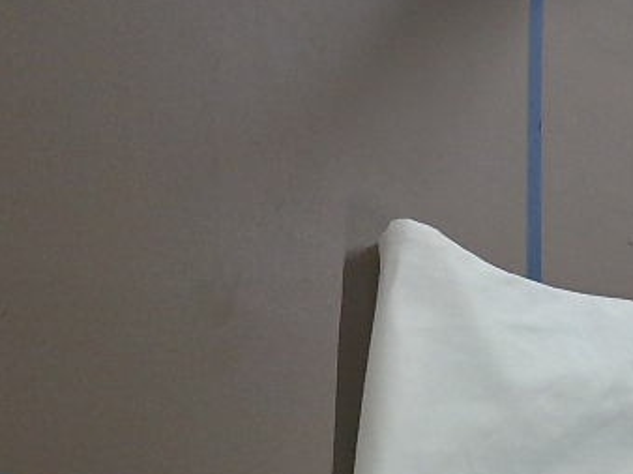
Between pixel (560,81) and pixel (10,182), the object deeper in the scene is pixel (560,81).
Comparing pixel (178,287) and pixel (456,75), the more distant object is pixel (456,75).
